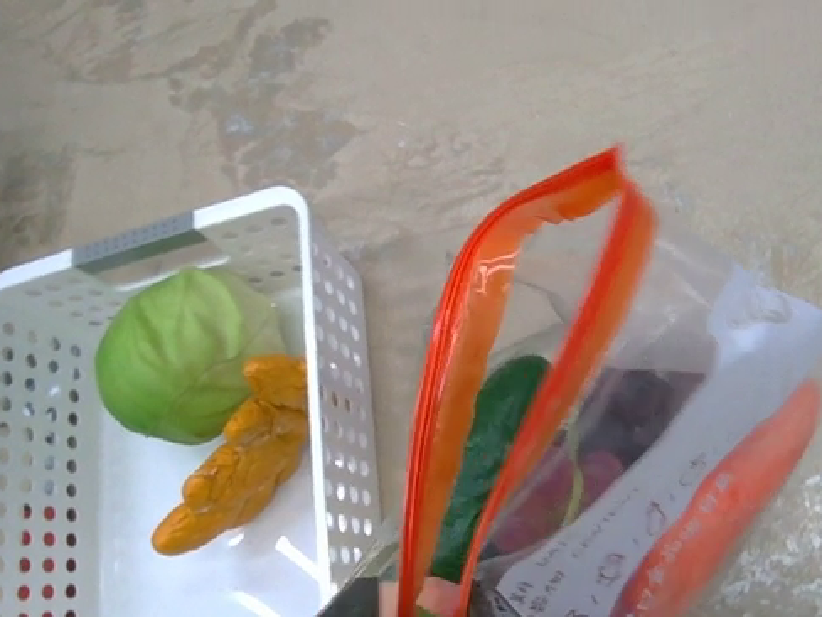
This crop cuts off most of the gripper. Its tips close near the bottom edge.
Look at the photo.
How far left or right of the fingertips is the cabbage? left by 11.1 cm
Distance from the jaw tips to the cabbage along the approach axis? around 21.1 cm
